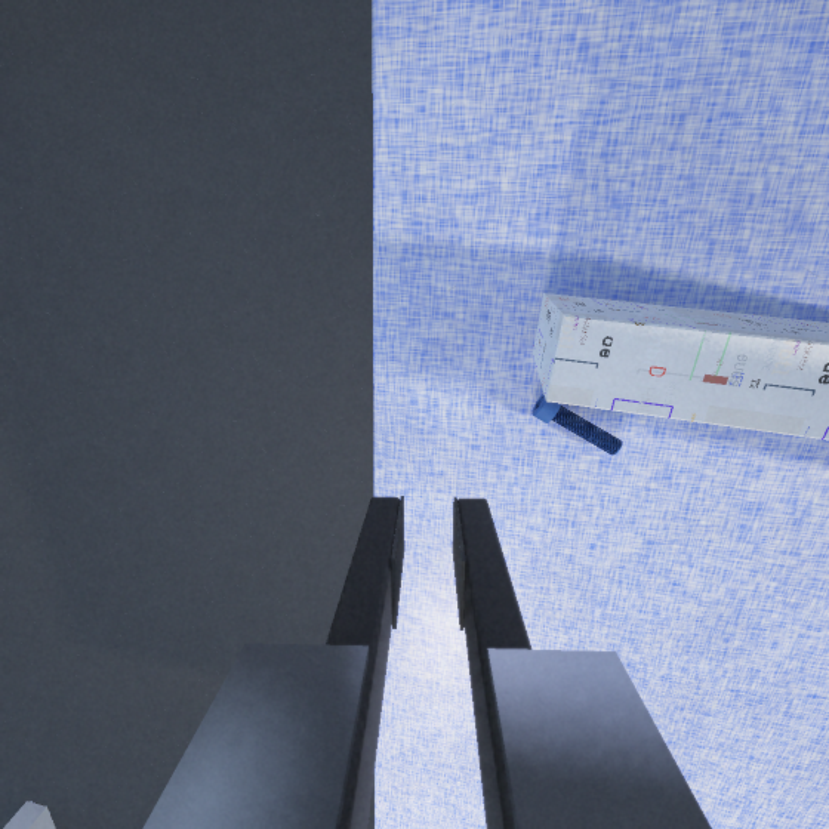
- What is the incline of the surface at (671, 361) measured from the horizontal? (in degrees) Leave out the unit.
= 0
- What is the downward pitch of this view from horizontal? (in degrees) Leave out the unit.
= 67
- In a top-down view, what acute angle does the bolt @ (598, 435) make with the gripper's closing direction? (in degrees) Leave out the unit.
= 29
